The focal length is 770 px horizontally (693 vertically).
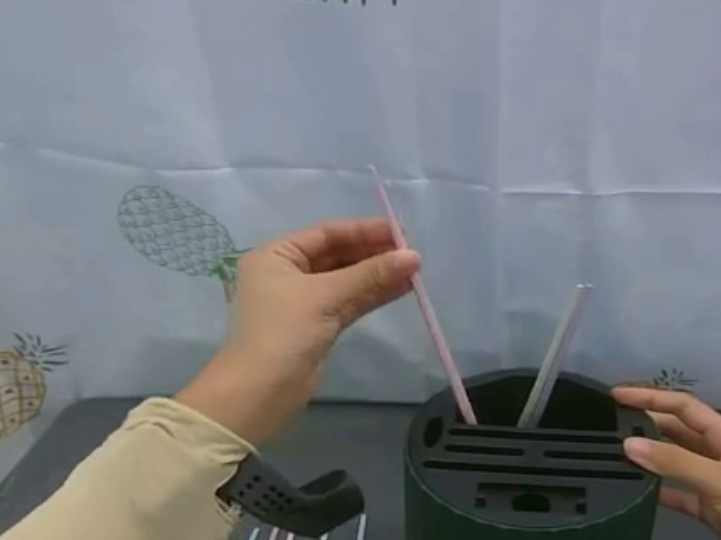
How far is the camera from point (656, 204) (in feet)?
1.965

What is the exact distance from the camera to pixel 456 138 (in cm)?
61.4

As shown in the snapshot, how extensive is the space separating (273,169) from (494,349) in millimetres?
253

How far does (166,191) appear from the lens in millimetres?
673

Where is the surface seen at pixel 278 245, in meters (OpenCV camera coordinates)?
(-0.041, -0.015, 0.430)

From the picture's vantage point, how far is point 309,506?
362 millimetres

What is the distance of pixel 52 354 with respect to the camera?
826mm

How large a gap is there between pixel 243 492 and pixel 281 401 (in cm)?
5.1

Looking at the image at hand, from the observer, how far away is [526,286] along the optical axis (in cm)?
65.0

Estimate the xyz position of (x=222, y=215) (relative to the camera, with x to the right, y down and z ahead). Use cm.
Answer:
(-10.9, -4.9, 67.9)

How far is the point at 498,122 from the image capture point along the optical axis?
0.578m

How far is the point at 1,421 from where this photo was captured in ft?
2.827

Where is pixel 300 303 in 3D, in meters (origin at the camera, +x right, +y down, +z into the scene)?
(-0.028, 0.018, 0.400)

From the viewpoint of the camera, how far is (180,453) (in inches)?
14.02
